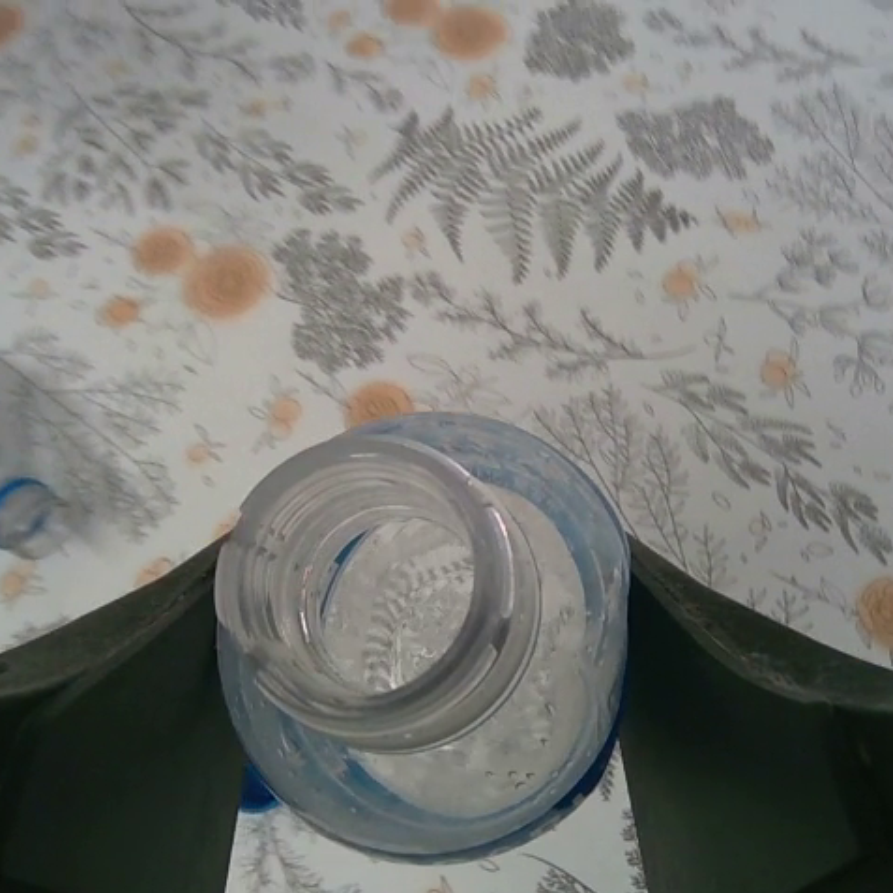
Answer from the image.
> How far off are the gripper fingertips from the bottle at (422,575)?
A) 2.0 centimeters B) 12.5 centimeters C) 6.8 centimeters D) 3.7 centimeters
D)
